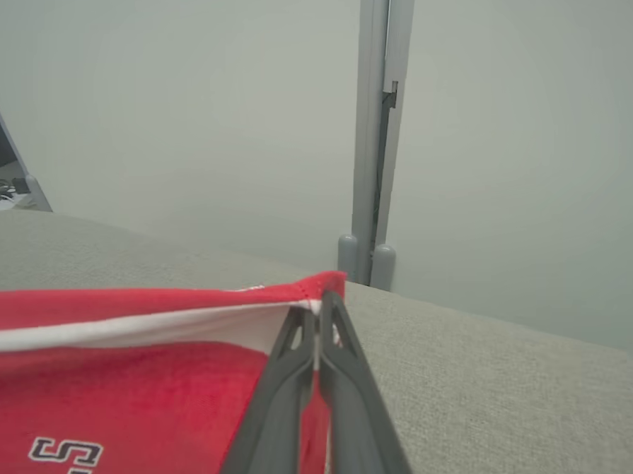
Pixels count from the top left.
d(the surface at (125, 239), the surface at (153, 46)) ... 0.406 m
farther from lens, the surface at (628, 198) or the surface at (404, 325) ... the surface at (628, 198)
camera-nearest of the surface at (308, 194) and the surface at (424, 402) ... the surface at (424, 402)
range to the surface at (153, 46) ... 0.642 m
